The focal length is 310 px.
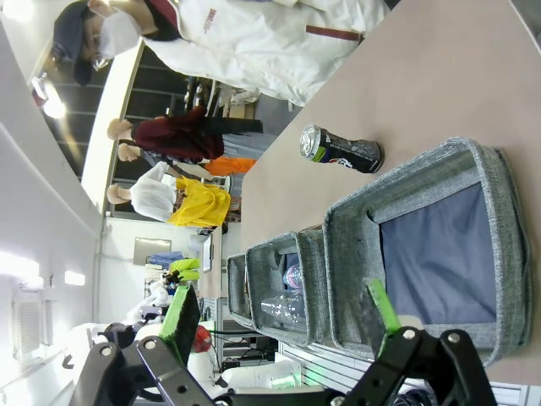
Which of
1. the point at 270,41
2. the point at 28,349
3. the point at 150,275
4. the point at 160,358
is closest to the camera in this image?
the point at 160,358

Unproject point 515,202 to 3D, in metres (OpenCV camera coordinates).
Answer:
(0.244, -0.008, 0.240)

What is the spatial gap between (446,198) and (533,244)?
0.132 m

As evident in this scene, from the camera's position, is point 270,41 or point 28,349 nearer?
point 270,41

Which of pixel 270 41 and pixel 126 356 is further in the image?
pixel 270 41

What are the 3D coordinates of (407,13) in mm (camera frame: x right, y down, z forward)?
(229, -332, 410)

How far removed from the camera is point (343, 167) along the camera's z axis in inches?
23.51

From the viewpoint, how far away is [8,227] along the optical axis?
195.3 centimetres

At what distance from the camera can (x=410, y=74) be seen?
41.9cm

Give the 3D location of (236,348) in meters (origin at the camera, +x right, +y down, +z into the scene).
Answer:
(-0.303, 1.186, 2.466)

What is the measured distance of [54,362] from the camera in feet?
8.144

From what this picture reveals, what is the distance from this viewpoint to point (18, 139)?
2.017 m

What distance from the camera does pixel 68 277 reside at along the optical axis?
3444mm

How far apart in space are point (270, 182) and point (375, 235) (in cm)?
57.4

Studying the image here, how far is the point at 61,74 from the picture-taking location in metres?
3.966

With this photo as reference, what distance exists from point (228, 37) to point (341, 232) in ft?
1.852

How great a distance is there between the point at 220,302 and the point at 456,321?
218.6 centimetres

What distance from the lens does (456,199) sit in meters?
0.330

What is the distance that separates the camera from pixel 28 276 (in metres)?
2.266

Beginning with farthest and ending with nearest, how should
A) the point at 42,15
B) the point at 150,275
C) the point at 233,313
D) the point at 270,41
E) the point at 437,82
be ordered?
the point at 150,275, the point at 42,15, the point at 233,313, the point at 270,41, the point at 437,82

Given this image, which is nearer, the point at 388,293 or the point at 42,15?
the point at 388,293

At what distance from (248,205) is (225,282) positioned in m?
1.324

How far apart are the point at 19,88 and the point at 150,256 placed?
4.156 m
